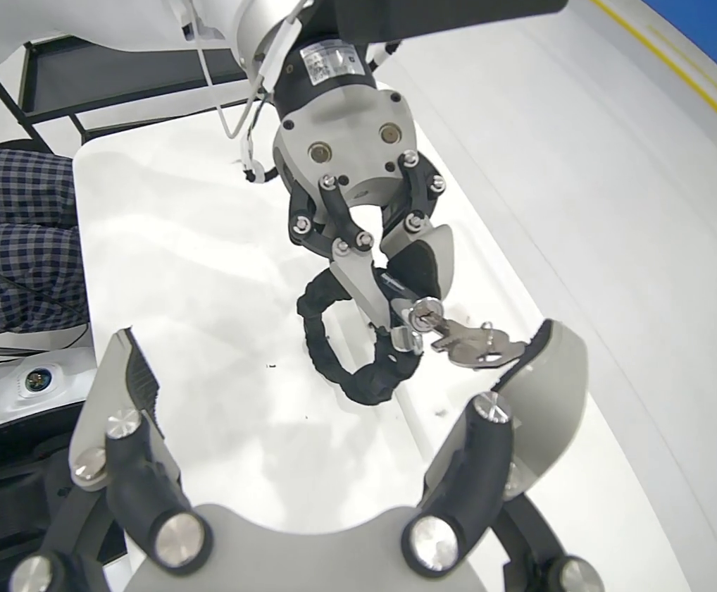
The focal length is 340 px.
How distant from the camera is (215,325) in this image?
0.428 m

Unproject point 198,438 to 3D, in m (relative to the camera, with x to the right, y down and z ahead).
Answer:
(-0.193, 0.170, 0.373)

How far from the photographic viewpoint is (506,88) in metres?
1.754

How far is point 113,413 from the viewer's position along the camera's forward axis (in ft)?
0.257

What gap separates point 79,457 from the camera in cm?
7.1

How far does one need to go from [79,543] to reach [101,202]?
570mm

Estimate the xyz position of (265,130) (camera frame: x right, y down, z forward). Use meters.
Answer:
(-0.167, -0.291, 0.577)

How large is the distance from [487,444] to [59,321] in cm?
74.5

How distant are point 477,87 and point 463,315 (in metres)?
1.716

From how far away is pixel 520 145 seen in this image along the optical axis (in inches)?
62.67

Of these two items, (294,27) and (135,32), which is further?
(135,32)

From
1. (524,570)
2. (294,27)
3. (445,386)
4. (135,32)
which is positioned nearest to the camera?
(524,570)

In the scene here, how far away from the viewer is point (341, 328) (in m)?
0.459

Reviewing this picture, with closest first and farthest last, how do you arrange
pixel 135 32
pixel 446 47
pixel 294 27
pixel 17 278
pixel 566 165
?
pixel 294 27
pixel 135 32
pixel 17 278
pixel 566 165
pixel 446 47

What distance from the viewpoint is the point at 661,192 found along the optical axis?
1612 millimetres

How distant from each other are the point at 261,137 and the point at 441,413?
0.522 metres

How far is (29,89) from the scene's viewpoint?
784 millimetres

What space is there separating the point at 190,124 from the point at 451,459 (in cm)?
67.0

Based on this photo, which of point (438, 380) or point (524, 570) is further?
point (438, 380)

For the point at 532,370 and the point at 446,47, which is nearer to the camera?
the point at 532,370

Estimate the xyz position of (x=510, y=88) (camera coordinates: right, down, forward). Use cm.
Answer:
(76.2, -105.1, 175.8)

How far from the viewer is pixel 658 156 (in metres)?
1.718

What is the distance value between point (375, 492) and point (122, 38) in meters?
0.483
